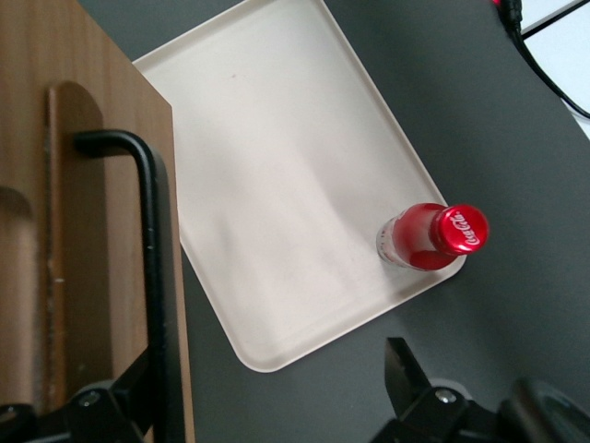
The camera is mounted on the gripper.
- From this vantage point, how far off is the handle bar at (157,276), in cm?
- Roughly 12.1 cm.
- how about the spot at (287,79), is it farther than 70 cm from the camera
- No.
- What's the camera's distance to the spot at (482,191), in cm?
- Roughly 38.3 cm.
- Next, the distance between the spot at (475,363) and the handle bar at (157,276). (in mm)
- 363 mm
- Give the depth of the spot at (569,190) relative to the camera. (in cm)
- Close to 37.6 cm.
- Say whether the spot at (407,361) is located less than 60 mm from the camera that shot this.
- No.
